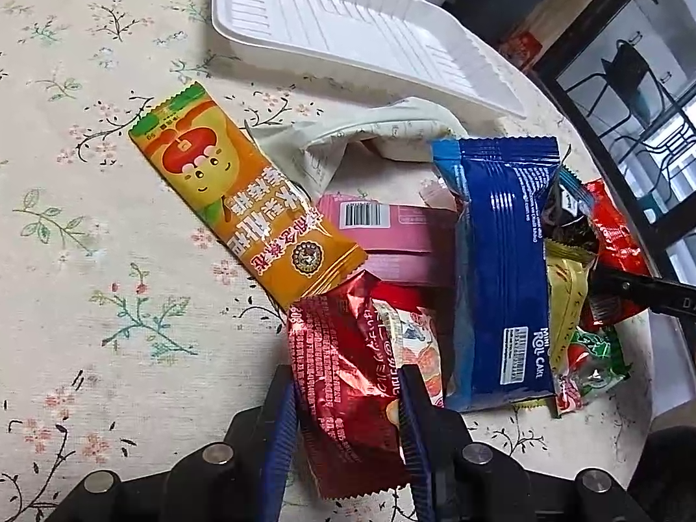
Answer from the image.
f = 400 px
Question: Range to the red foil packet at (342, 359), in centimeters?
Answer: Looks like 11.2 cm.

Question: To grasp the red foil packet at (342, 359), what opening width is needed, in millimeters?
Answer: I'd put it at 28 mm.

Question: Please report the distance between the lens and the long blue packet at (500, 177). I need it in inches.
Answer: Somewhere near 6.5 in.

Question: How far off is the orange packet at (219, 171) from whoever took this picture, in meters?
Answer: 0.167 m or so.

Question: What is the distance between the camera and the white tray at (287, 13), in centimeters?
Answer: About 26.8 cm from the camera.

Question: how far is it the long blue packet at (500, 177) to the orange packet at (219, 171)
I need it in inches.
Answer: About 4.9 in.

